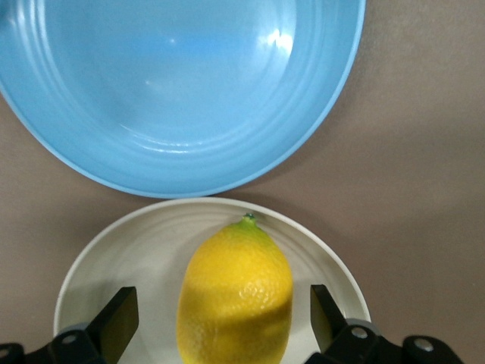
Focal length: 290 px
the blue plate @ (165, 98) sideways correction: 4cm left
fingertips → the lemon: 3cm
the blue plate camera range: 17cm
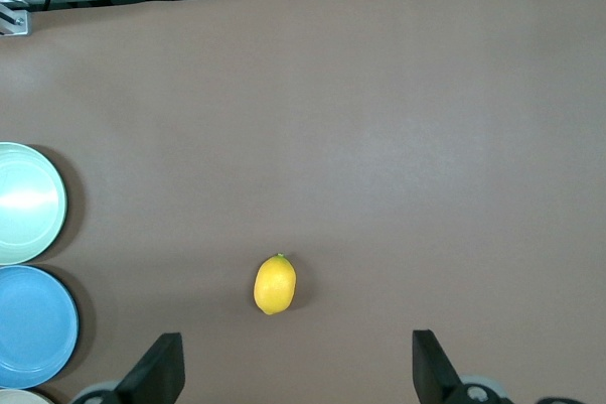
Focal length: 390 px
the lemon sideways correction: 6cm left
the lemon camera range: 57cm
